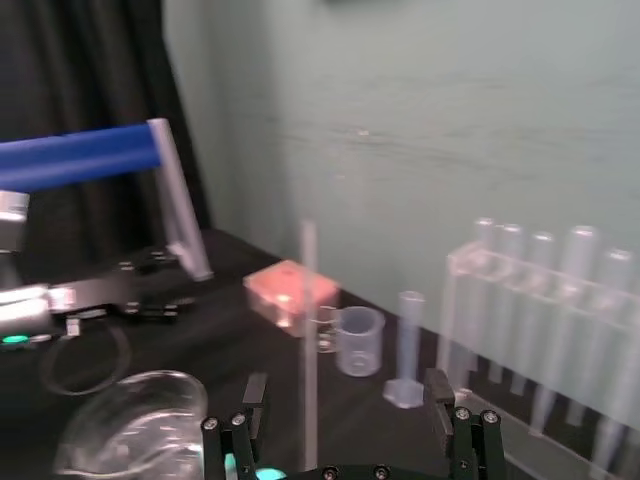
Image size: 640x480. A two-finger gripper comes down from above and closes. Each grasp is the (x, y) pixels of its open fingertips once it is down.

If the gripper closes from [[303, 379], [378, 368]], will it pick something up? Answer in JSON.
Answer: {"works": false, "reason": "misses"}

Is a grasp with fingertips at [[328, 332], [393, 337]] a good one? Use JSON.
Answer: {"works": true}

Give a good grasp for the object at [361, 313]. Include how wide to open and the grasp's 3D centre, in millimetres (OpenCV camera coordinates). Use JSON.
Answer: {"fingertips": [[332, 343], [387, 339]], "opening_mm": 67, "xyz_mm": [43, 115, 475]}

